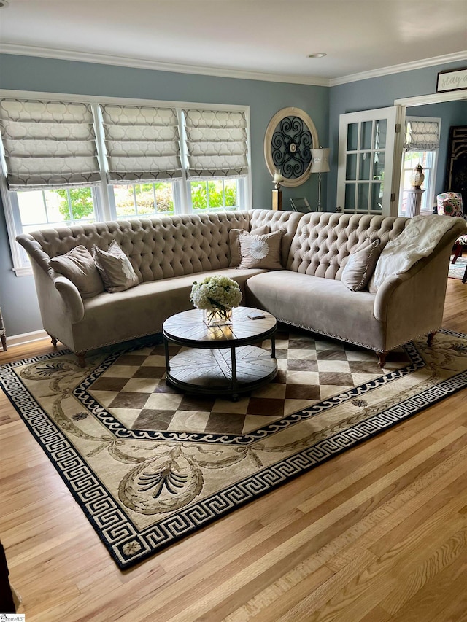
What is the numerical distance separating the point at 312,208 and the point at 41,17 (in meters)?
4.11

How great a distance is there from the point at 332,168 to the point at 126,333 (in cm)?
412

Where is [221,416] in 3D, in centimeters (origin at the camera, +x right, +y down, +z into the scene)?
(-7, 62, 274)

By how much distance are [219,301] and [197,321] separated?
0.94ft

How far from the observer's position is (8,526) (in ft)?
6.32

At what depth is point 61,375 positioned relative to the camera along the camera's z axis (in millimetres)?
3391

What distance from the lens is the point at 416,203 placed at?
8023 millimetres

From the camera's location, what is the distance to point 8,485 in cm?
220

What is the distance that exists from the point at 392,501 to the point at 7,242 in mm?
3684

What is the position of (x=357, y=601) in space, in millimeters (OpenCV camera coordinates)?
(415, 971, 1541)

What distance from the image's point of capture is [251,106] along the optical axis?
551 centimetres

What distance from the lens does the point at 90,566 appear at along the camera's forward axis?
172 cm

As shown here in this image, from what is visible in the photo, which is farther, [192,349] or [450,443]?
[192,349]

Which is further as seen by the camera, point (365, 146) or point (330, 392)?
point (365, 146)

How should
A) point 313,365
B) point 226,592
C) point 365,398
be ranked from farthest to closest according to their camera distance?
1. point 313,365
2. point 365,398
3. point 226,592

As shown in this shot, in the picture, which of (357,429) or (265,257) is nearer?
(357,429)

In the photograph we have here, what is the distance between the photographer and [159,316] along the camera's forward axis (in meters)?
3.87

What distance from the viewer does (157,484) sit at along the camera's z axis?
7.06 ft

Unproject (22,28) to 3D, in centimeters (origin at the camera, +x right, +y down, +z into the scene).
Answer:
(-156, -209, 340)

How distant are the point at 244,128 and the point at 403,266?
3113 millimetres

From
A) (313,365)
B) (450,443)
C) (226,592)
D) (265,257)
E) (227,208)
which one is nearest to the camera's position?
(226,592)

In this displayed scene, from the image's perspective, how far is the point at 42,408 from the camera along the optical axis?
2914mm

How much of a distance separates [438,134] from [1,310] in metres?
7.62
